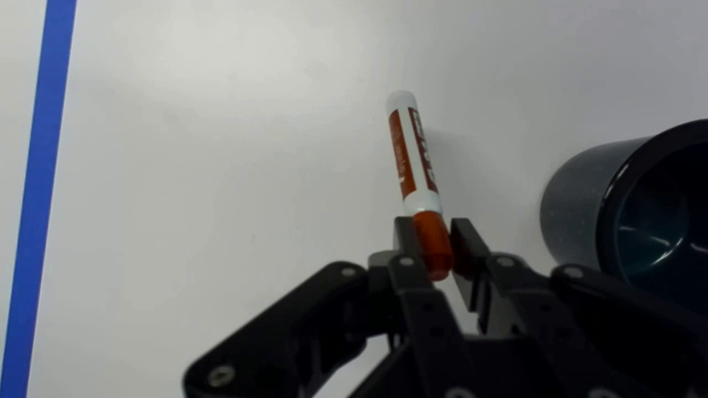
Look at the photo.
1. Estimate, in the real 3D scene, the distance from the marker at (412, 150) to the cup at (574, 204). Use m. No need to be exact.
0.10
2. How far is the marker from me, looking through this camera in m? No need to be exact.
0.20
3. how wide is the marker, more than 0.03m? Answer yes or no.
No
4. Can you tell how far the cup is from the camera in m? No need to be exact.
0.22
